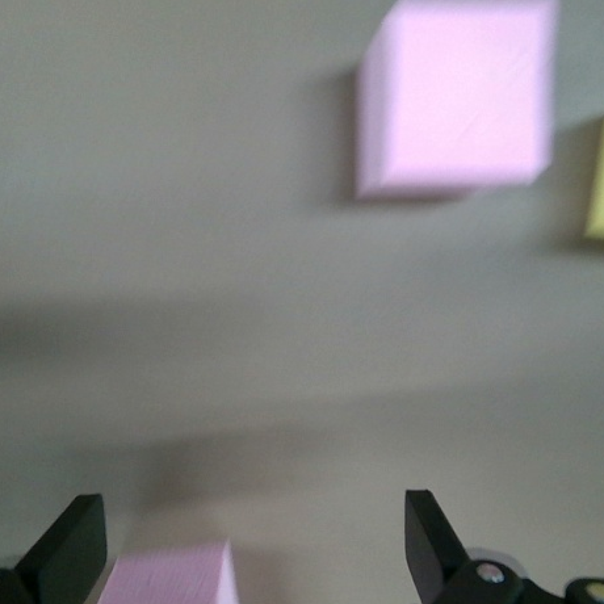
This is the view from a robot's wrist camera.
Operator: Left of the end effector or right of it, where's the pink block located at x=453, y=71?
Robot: right
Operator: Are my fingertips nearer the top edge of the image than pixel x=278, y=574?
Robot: Yes.
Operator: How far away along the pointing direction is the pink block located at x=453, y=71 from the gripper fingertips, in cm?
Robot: Roughly 3.8 cm ahead of the tips.
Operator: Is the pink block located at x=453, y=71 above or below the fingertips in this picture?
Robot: The pink block located at x=453, y=71 appears above the fingertips in the picture.
